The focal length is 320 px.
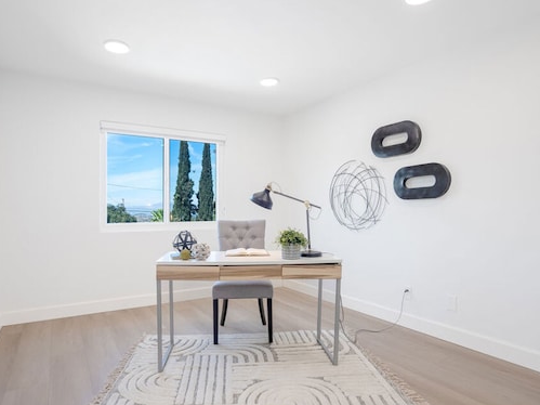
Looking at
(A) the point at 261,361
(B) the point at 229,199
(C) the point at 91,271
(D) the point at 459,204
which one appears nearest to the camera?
(A) the point at 261,361

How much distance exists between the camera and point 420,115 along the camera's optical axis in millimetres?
2956

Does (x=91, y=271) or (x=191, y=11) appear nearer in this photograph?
(x=191, y=11)

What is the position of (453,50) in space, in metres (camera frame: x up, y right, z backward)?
(1.22, 1.47, -2.71)

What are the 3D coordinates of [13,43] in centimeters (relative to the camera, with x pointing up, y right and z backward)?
(125, -203, -250)

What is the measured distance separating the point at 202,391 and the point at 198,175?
273 cm

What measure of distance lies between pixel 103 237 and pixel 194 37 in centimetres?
221

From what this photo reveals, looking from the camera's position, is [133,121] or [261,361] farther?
[133,121]

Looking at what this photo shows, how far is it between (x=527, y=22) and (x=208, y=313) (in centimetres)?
352

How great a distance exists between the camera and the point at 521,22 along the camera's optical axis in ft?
7.73

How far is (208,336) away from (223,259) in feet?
2.89

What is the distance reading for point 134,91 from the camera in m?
3.56

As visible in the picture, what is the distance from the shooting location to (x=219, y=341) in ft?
8.40

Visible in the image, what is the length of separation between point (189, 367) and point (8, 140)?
2665 millimetres

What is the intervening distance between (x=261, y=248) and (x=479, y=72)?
2227mm

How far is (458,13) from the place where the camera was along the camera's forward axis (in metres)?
2.25

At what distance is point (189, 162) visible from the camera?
159 inches

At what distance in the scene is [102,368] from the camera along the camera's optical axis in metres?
2.10

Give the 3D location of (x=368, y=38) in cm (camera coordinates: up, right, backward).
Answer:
(125, 74, -255)

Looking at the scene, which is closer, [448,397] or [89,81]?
[448,397]

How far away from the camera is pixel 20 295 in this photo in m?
2.90

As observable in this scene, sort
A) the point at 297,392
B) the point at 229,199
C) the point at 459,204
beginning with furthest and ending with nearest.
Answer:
1. the point at 229,199
2. the point at 459,204
3. the point at 297,392

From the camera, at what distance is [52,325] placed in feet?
9.35
